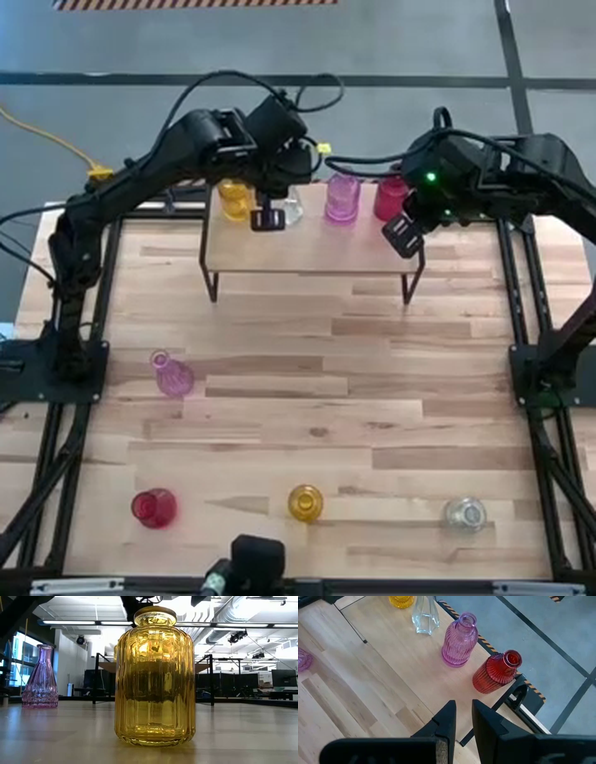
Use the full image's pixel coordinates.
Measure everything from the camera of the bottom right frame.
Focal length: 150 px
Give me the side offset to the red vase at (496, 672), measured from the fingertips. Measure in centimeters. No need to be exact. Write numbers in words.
seven centimetres right

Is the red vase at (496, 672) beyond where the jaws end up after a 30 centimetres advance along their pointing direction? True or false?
false

